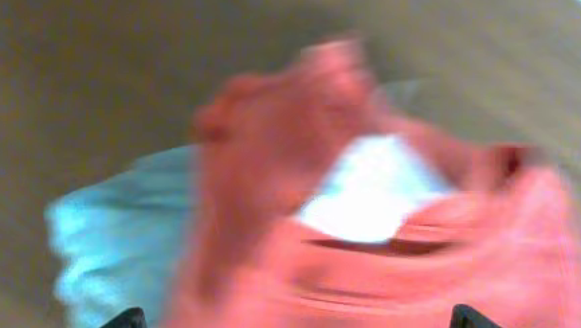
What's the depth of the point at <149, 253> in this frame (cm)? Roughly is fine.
Roughly 17 centimeters from the viewpoint.
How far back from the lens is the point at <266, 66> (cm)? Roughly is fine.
Approximately 31 centimeters.
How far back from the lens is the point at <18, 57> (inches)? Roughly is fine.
Depth: 11 inches.
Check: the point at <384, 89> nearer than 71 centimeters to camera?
Yes
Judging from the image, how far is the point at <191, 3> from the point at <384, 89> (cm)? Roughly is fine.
My estimate is 15 centimeters.
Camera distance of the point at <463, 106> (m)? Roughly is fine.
Roughly 0.34 meters.
